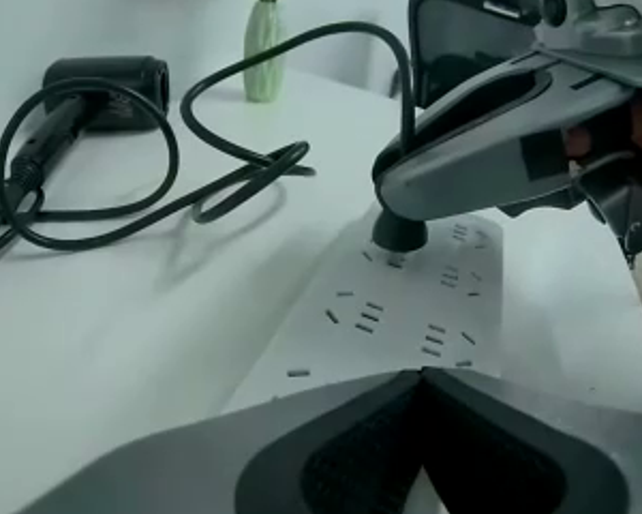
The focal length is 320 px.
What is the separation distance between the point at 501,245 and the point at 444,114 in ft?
0.321

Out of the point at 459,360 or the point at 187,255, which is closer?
the point at 459,360

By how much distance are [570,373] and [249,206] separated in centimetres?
24.2

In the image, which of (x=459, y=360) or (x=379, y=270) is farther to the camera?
(x=379, y=270)

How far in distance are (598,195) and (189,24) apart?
538mm

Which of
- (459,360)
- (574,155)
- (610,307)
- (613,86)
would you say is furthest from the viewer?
(610,307)

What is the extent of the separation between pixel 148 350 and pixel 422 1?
39.58 inches

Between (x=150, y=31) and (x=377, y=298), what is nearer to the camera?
(x=377, y=298)

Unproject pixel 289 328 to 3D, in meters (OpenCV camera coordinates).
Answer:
(-0.013, 0.030, 0.140)

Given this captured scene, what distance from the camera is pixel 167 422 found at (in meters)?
0.135

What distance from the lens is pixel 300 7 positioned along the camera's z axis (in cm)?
56.3

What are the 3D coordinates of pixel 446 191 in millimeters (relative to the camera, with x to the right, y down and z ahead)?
(48, -25, 117)

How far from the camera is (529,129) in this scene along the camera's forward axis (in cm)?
8.9

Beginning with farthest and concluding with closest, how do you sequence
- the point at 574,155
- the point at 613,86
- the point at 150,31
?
the point at 150,31 > the point at 574,155 > the point at 613,86

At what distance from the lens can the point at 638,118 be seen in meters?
0.081

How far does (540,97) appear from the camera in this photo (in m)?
0.093

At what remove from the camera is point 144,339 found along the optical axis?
16.3 centimetres

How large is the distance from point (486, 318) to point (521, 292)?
0.079 m

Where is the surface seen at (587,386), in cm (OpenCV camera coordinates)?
(14.4, 8.2, 14.1)

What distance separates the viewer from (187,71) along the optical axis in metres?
0.450

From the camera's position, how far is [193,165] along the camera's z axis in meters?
0.286

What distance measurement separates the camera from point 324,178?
0.942 feet

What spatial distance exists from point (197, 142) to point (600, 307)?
15.29 inches
